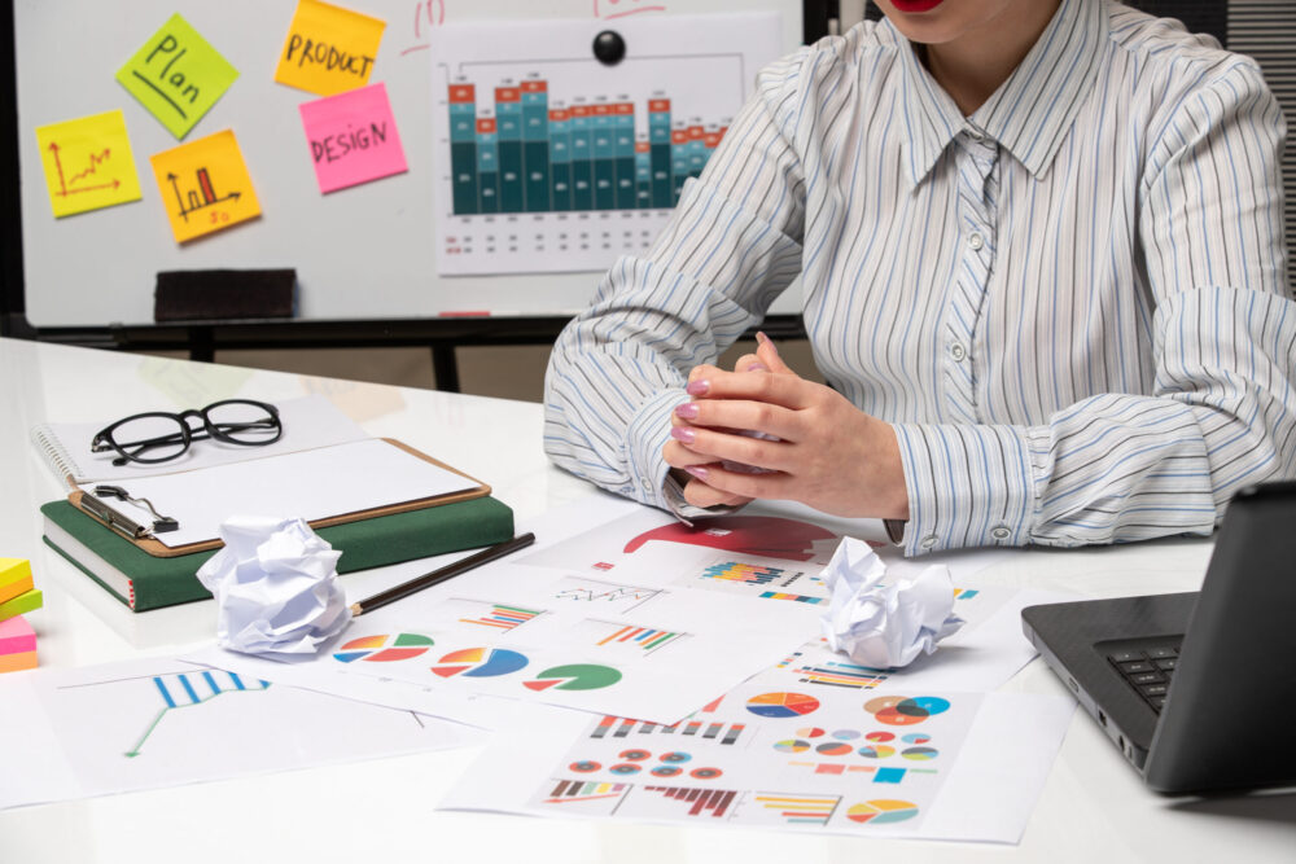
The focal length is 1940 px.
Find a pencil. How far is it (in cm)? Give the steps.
Pixel: (442, 574)
Edge pixels: (351, 612), (534, 535)
Apparent size = √((534 − 351)² + (612 − 535)²) = 199 px
Physical size ≈ 12.2 cm
Distance from the camera = focal length × physical size ÷ apparent size = 1940 × 12.2 ÷ 199 = 118.9 cm
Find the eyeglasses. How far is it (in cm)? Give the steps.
Pixel: (178, 430)
Edge pixels: (90, 446), (279, 420)
Apparent size = √((279 − 90)² + (446 − 420)²) = 191 px
Physical size ≈ 14.9 cm
Distance from the camera = focal length × physical size ÷ apparent size = 1940 × 14.9 ÷ 191 = 151.3 cm
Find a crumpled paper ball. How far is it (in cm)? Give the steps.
Pixel: (275, 587)
Edge pixels: (224, 522), (318, 645)
Apparent size = √((318 − 224)² + (645 − 522)²) = 155 px
Physical size ≈ 8.8 cm
Distance from the camera = focal length × physical size ÷ apparent size = 1940 × 8.8 ÷ 155 = 110.1 cm
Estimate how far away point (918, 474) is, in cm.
124.6
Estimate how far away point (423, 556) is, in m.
1.25
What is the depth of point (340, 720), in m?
1.02
